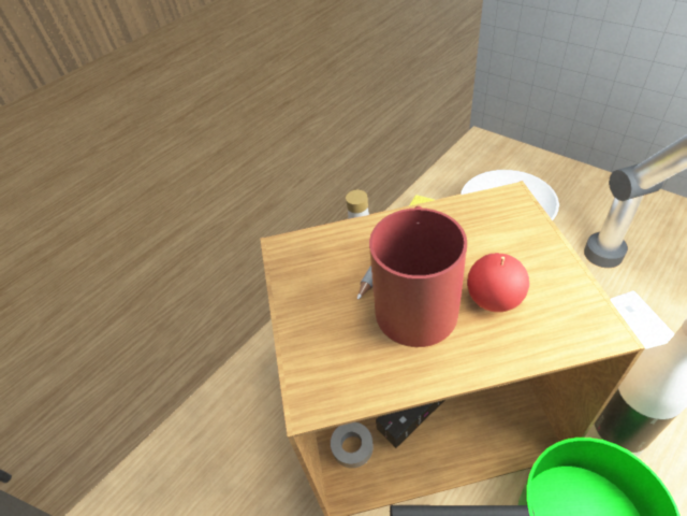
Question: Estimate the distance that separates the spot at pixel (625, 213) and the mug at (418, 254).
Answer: 0.51 m

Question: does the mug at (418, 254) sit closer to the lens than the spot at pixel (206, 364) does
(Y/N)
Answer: Y

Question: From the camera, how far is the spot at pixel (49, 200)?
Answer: 2.51 m

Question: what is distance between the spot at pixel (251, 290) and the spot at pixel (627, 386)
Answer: 1.56 m

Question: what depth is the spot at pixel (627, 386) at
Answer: 0.60 m

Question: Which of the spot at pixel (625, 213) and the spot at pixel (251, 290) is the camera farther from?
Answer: the spot at pixel (251, 290)

